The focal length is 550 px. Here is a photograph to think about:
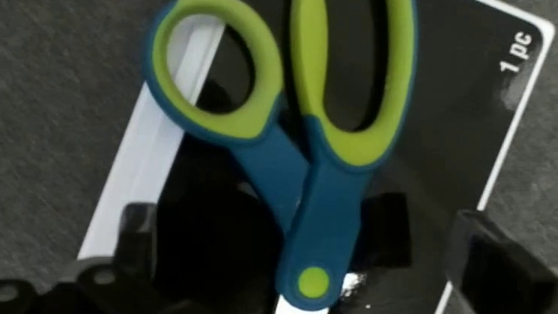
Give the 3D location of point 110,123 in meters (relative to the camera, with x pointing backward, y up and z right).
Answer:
(-0.188, 0.012, -0.059)

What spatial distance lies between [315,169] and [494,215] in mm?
81

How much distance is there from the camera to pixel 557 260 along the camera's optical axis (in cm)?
22.2

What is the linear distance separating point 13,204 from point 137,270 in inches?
3.41

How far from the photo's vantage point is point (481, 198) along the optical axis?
0.208m

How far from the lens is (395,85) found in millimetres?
182

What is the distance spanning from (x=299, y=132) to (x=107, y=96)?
68 mm

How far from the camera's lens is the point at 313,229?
0.177m

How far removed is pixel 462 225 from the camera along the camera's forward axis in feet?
0.534

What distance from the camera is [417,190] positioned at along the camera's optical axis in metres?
0.203

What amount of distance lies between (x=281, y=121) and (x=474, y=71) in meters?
0.074

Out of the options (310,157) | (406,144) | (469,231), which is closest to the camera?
(469,231)

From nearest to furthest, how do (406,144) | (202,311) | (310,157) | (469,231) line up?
1. (202,311)
2. (469,231)
3. (310,157)
4. (406,144)

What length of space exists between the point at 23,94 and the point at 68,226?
0.049 metres

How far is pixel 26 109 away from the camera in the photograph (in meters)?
0.182

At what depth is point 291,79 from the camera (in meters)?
0.181

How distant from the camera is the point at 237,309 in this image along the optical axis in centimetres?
18.9

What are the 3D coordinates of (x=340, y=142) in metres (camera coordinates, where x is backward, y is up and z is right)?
(-0.175, 0.004, 0.019)

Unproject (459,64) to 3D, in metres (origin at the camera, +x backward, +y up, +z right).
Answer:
(-0.202, 0.032, 0.062)

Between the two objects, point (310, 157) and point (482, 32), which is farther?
point (482, 32)

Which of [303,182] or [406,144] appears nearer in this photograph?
[303,182]

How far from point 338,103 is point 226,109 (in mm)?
37

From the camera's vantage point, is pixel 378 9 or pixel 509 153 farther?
pixel 509 153
